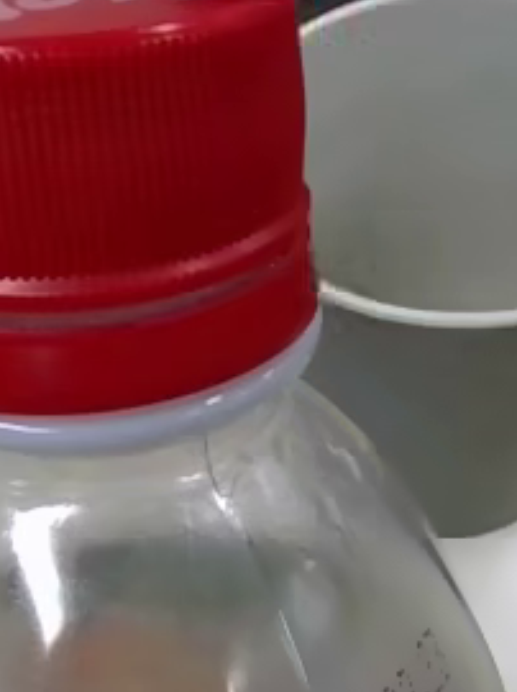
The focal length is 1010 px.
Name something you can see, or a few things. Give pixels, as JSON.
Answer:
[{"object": "red cap", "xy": [75, 170]}]

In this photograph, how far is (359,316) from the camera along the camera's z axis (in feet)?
1.300

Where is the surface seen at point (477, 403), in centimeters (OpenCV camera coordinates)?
(9.2, 2.5, 43.9)

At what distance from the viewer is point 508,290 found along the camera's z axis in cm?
63.0

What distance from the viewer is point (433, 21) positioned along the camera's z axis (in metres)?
0.513

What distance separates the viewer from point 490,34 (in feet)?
1.693

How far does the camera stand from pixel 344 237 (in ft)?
1.931

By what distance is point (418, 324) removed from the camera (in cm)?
38.7

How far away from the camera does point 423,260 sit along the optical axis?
0.626 meters

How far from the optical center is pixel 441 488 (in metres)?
0.522
